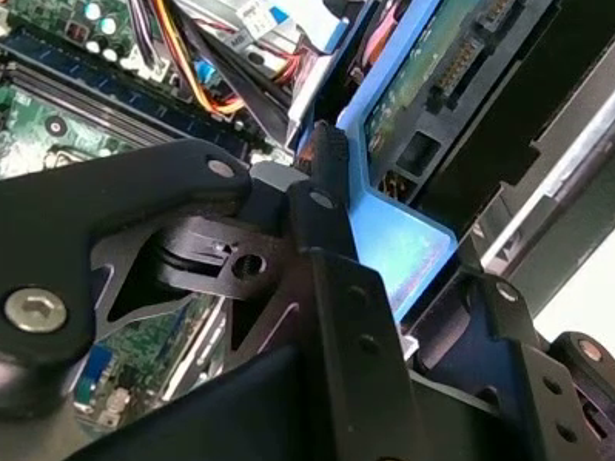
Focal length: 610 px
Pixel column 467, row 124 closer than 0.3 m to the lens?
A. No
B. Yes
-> B. Yes
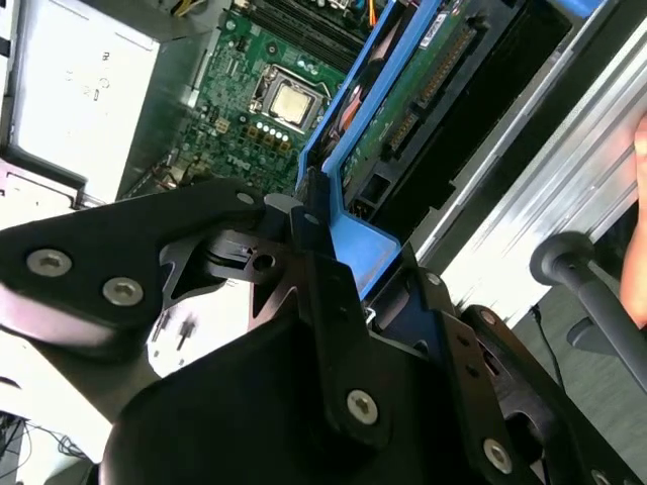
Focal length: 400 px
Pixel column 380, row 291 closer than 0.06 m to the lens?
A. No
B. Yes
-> A. No
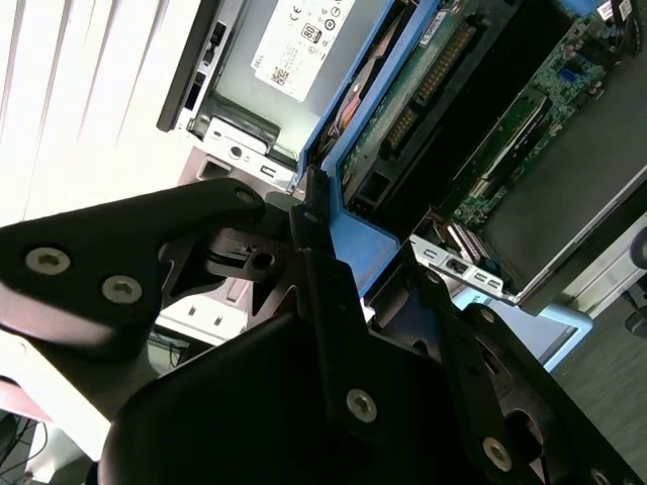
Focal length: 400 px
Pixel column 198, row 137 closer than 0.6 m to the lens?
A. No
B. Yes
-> B. Yes
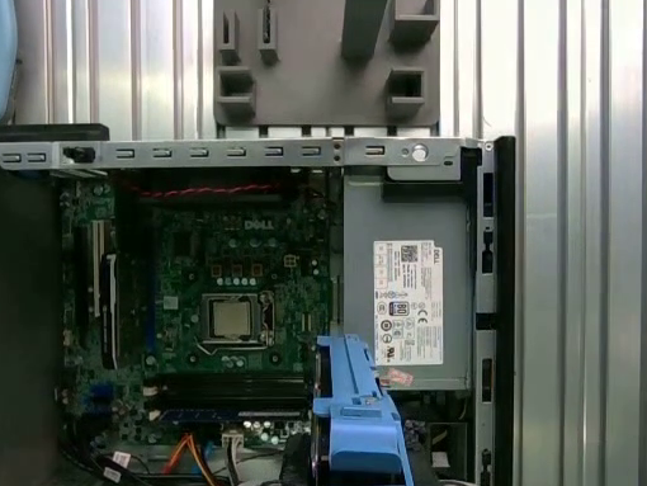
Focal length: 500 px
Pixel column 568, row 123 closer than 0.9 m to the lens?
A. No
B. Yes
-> B. Yes
